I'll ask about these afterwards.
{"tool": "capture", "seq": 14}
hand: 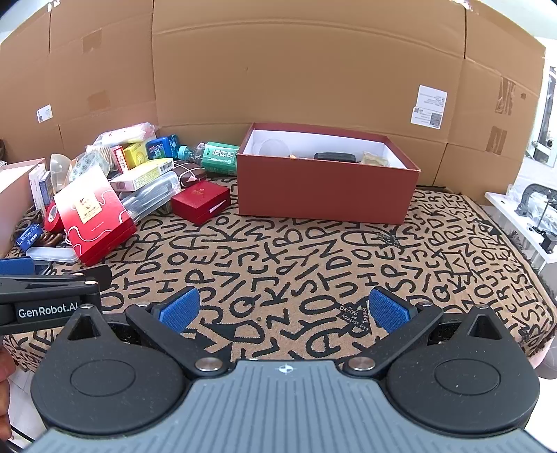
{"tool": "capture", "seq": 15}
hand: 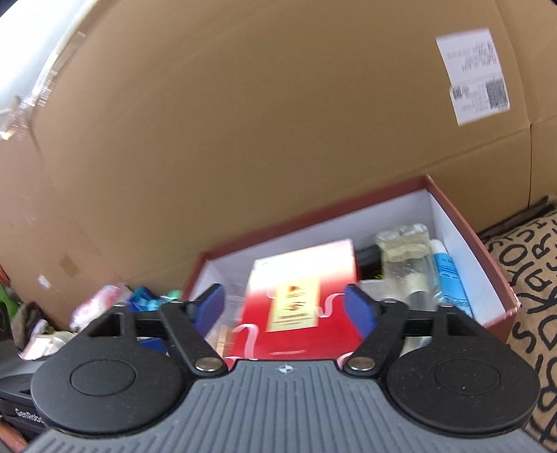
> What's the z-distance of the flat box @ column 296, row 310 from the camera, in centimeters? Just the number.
18.8
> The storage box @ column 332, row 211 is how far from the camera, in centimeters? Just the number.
28.2
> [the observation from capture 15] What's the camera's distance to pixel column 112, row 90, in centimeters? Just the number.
23.7
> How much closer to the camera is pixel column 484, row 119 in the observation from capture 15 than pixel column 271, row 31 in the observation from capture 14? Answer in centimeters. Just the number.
19.0
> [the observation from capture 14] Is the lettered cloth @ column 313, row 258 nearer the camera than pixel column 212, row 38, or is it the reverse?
lettered cloth @ column 313, row 258
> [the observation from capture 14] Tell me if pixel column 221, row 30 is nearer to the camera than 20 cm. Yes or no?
No.
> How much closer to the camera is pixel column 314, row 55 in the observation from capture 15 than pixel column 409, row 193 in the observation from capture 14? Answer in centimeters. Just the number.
18.9
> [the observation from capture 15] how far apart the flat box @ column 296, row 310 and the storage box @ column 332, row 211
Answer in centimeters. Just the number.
13.0
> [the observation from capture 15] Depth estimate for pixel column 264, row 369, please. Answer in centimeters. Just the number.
5.7
